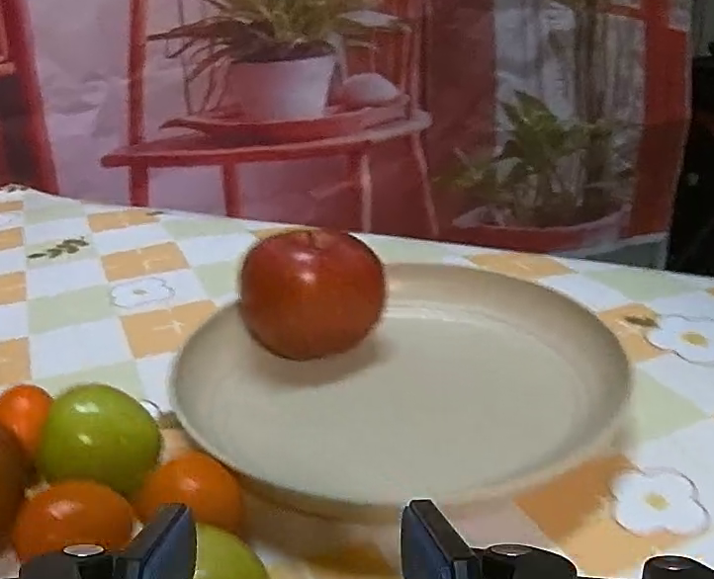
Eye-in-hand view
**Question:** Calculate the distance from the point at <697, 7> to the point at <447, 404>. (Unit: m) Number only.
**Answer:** 1.216

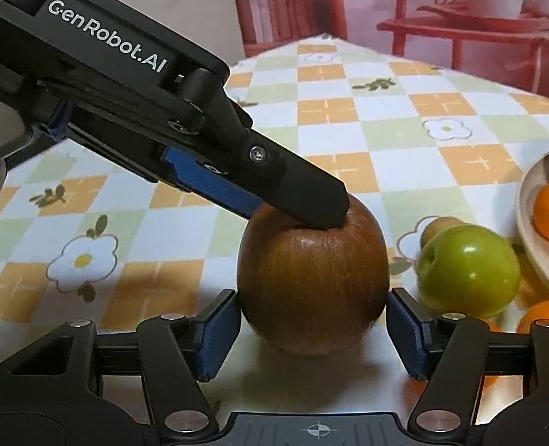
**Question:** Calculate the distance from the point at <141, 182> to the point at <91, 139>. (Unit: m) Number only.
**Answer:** 0.171

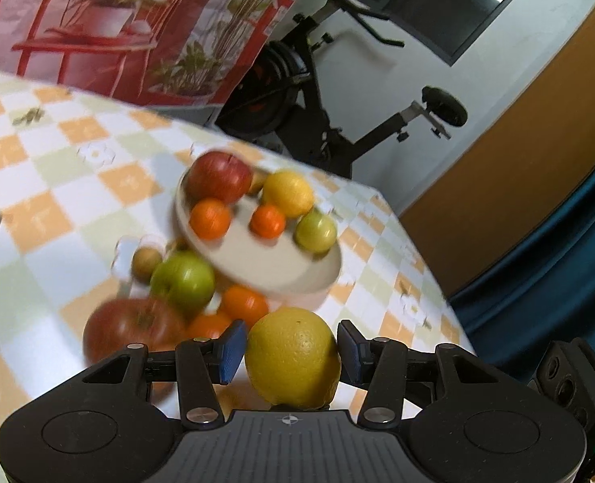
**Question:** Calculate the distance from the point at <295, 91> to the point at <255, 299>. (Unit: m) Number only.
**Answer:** 1.200

